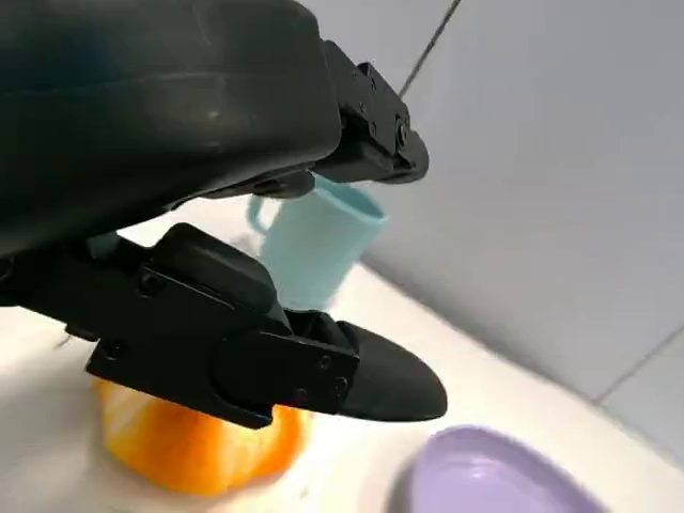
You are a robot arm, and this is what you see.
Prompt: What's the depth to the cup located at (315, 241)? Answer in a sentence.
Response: It's roughly 285 millimeters from the lens.

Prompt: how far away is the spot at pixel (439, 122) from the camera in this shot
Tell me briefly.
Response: Depth: 414 millimeters.

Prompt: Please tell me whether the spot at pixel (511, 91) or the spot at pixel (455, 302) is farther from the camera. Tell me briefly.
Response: the spot at pixel (455, 302)

